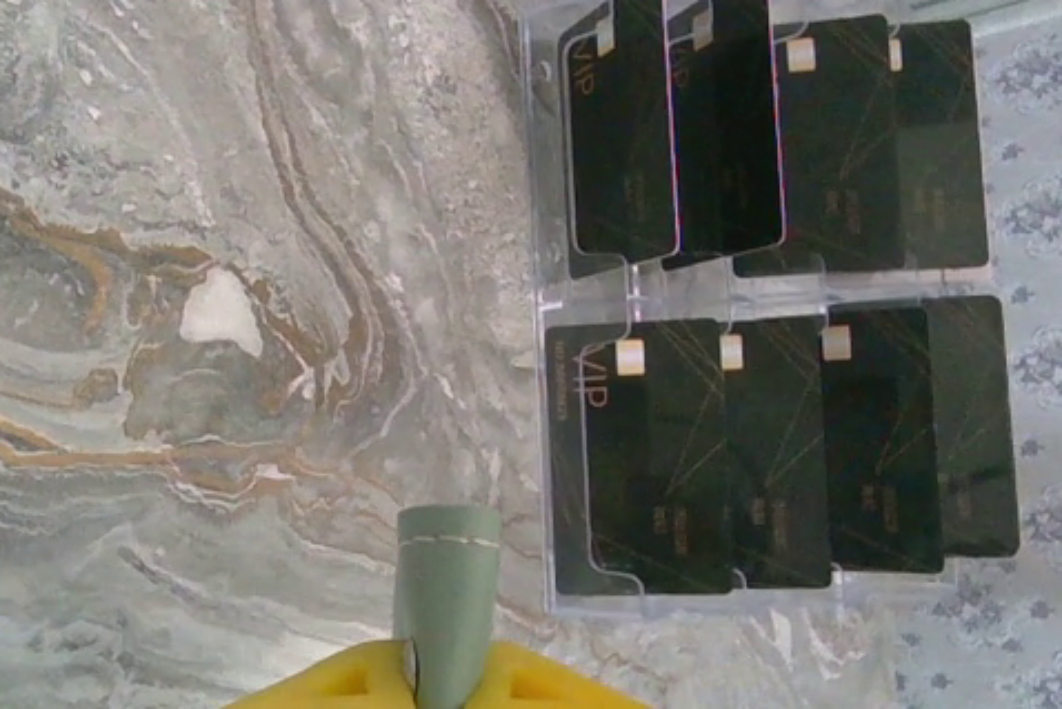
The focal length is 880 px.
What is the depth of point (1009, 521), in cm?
28.0
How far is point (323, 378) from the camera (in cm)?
21.1
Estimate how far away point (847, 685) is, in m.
0.511
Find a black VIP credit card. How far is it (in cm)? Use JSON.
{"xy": [772, 356], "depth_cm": 27.8}
